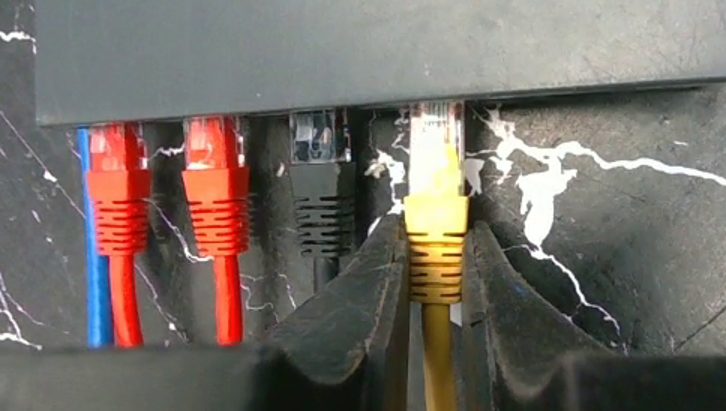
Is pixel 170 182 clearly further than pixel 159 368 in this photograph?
Yes

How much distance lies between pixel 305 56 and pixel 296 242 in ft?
0.172

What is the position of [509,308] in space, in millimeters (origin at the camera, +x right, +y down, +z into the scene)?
(22, 15, 95)

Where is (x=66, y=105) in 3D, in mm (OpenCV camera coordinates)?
(-69, -24, 161)

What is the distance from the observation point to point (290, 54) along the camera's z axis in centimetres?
13.8

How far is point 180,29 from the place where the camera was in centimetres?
14.8

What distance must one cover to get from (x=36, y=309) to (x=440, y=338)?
13.2 cm

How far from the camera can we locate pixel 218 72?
144 millimetres

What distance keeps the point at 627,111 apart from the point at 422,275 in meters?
0.057

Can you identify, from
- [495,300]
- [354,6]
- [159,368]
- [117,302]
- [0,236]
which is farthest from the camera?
[0,236]

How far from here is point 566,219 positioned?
143 millimetres

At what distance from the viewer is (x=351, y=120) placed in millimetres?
162

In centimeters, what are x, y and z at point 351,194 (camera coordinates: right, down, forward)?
(-0.2, -0.3, 15.5)

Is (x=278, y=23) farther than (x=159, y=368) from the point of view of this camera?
Yes

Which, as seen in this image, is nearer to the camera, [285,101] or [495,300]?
[495,300]

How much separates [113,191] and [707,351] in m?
0.142

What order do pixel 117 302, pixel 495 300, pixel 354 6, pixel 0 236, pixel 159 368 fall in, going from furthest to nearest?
pixel 0 236
pixel 117 302
pixel 354 6
pixel 495 300
pixel 159 368

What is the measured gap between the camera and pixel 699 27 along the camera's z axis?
10.7 centimetres

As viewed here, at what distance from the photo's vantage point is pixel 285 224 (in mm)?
171

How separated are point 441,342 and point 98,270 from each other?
3.72 inches

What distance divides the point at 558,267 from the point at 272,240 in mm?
73

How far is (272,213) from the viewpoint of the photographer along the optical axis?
17.2 centimetres

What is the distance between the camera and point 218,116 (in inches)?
5.83
